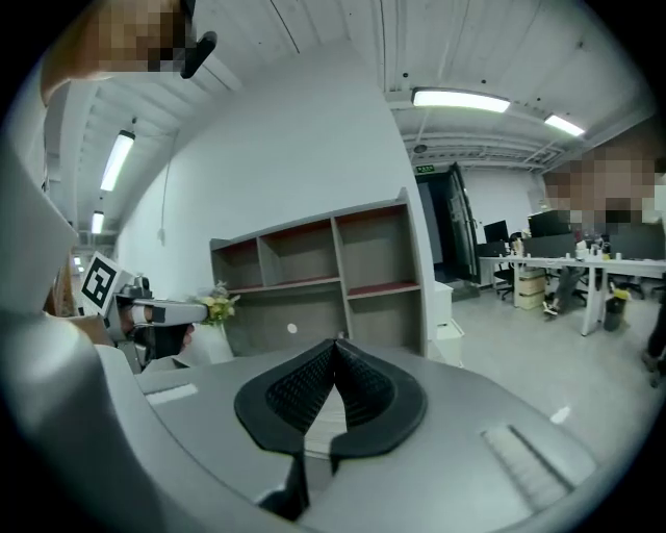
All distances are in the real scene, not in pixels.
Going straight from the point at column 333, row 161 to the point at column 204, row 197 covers 33.4 inches.
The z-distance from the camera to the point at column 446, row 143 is 70.8 inches.
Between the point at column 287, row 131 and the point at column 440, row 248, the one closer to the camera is the point at column 287, row 131.
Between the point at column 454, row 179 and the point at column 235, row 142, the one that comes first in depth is the point at column 235, row 142.
